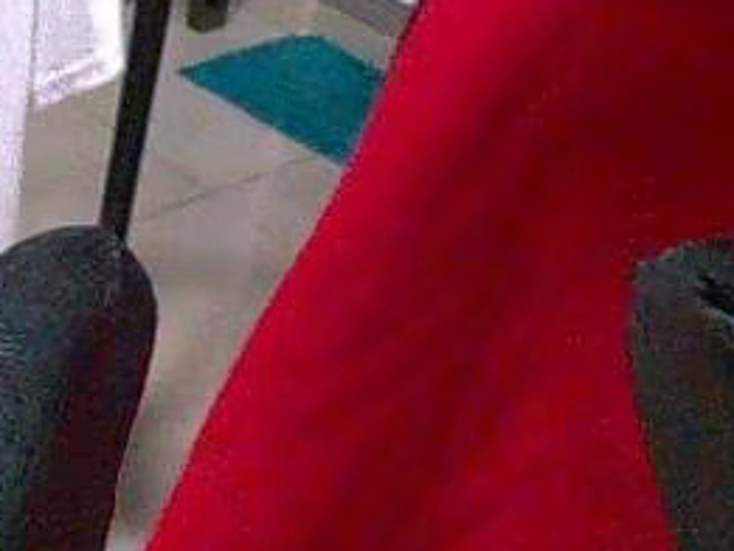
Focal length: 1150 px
- camera depth of the surface at (681, 406): 9.1 cm
- the surface at (35, 296) depth estimate: 8.2 cm
- d(the surface at (35, 296), the surface at (80, 366)): 0.9 cm
- the surface at (105, 245) camera distance: 9.4 cm
- camera-to-surface at (80, 366) distance: 7.7 cm
- the surface at (7, 111) depth (from camera): 70.5 cm
